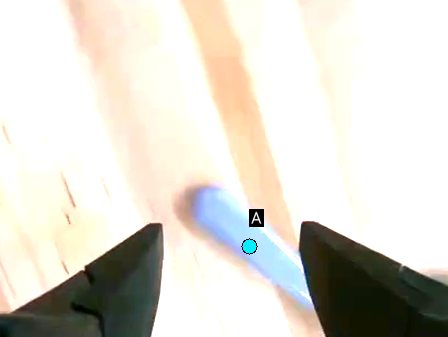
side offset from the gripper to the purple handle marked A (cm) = right by 1
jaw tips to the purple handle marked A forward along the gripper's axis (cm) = 4
